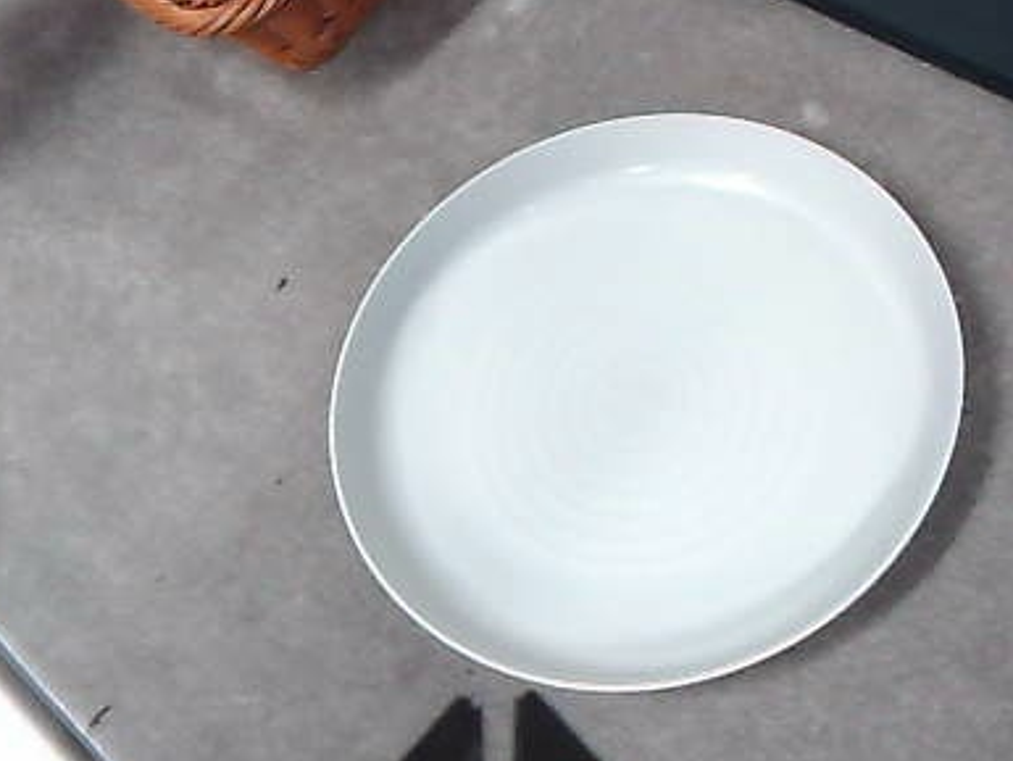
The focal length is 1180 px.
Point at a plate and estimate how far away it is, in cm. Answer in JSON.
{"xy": [393, 533], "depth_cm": 35.6}
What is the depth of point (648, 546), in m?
0.338
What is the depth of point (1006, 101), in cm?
36.5
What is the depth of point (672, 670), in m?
0.313
